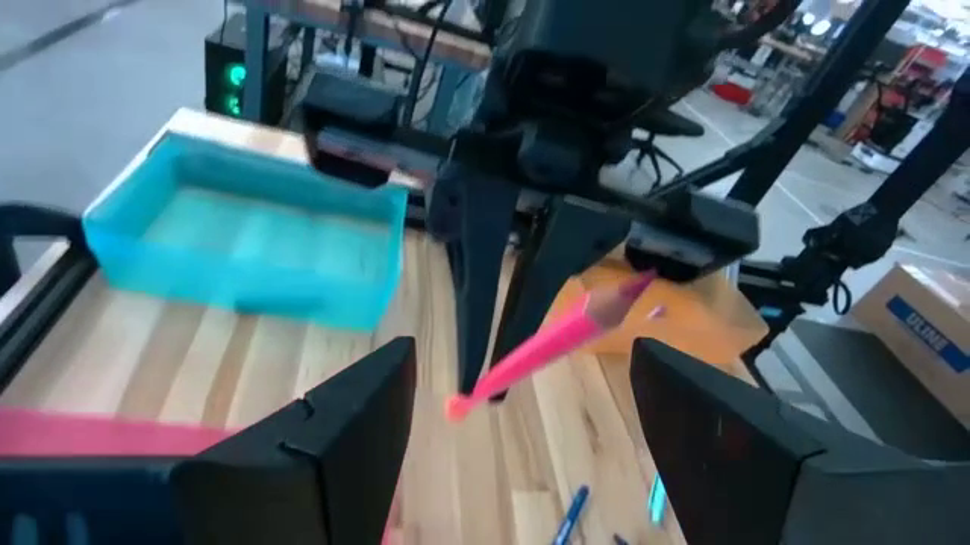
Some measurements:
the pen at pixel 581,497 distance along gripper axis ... 8.8in
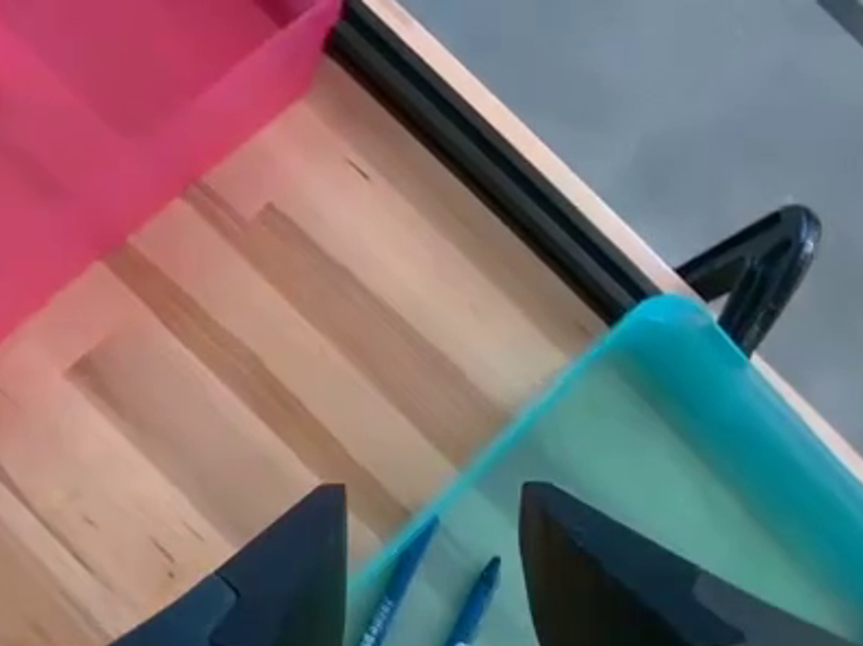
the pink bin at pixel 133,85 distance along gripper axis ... 9.7in
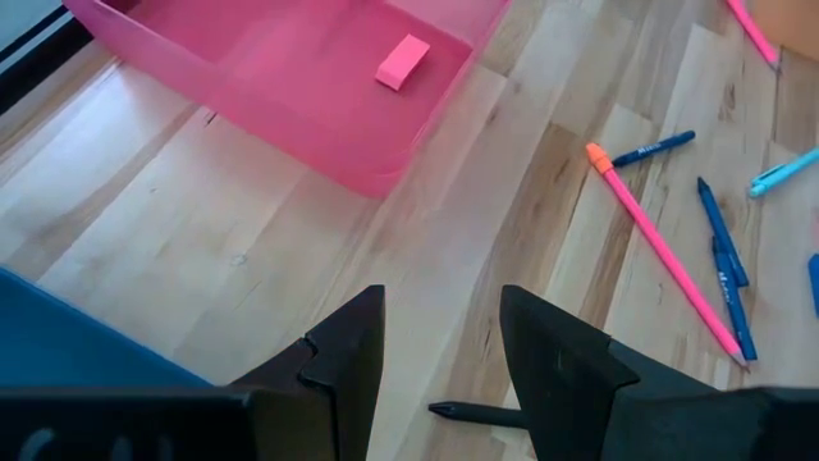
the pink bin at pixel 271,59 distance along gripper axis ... 9.3in
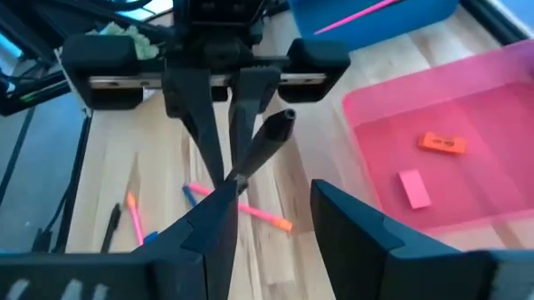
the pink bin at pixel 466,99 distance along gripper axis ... 11.7in
